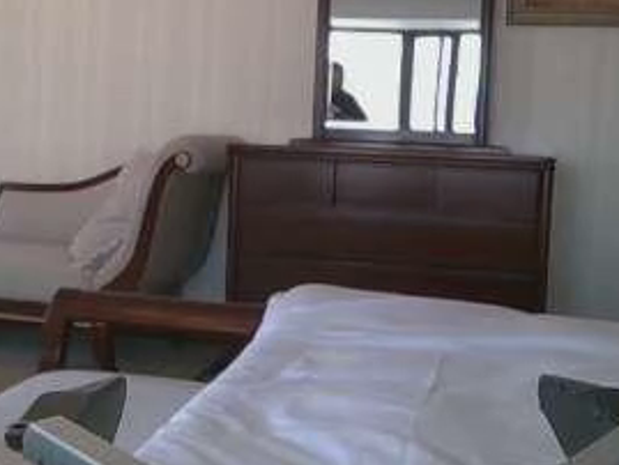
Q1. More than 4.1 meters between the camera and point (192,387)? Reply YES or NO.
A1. NO

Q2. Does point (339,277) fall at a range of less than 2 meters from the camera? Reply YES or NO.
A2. NO

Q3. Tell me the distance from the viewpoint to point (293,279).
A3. 3.29 meters

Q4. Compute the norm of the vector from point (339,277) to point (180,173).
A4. 0.67 meters

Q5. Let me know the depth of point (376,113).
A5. 3.62 meters

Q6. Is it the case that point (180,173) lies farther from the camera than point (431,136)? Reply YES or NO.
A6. NO

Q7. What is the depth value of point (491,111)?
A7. 3.57 meters

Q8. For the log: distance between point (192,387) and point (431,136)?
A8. 2.13 meters

